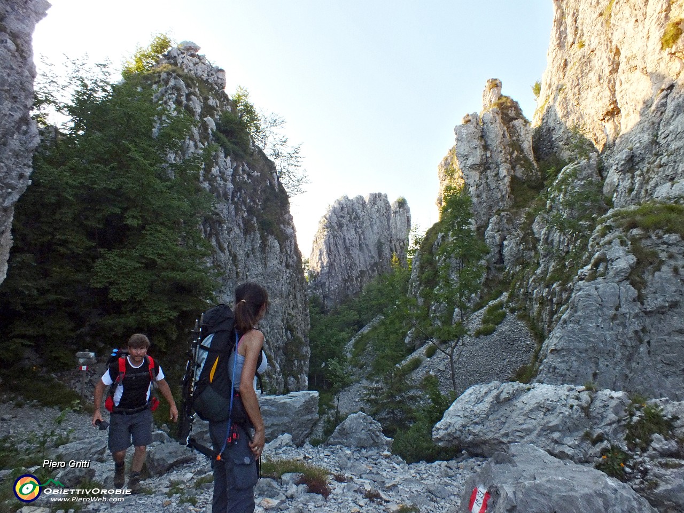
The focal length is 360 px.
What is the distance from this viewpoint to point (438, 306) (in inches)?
711

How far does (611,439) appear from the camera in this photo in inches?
240

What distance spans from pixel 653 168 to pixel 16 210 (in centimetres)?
3072

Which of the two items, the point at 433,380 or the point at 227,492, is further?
the point at 433,380

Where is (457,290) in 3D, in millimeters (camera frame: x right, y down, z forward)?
(5243, 1538, 16281)

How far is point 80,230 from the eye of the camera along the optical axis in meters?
12.6

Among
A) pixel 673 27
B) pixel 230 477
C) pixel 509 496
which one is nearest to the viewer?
pixel 230 477

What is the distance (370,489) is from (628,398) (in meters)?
5.01

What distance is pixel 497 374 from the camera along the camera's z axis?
19.9 meters

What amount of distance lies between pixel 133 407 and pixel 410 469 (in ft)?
17.4

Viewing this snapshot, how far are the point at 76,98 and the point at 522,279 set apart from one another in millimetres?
28074

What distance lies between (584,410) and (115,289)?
13.6 meters

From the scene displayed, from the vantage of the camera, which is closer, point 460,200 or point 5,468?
point 5,468

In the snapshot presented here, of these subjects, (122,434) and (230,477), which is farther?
(122,434)

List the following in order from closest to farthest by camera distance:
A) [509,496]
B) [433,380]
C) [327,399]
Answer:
[509,496], [433,380], [327,399]

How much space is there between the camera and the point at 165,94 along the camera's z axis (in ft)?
76.6

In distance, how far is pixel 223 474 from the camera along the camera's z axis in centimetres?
364

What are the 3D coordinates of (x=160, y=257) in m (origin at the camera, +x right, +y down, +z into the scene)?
(-6.72, 0.03, 13.26)

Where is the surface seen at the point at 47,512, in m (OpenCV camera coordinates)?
(-3.57, 3.09, 4.35)

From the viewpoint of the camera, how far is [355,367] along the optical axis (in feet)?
104

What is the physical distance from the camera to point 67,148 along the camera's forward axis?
12977 millimetres

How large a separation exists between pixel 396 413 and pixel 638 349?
26.1 ft

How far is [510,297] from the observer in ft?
86.8
